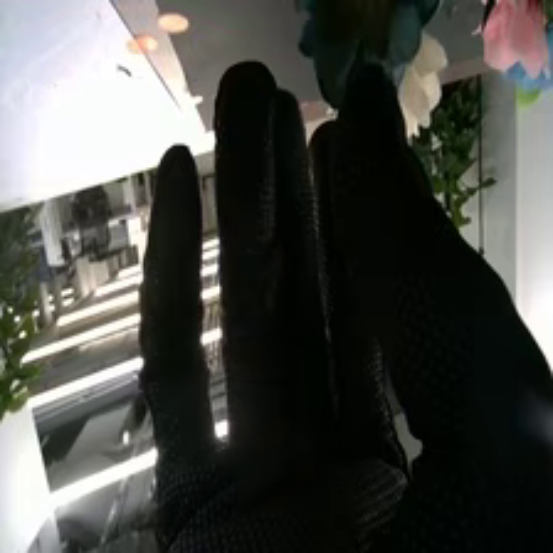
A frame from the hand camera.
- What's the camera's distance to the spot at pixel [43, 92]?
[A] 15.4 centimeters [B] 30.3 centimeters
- [A] 15.4 centimeters
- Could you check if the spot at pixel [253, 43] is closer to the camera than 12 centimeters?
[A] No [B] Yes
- [A] No
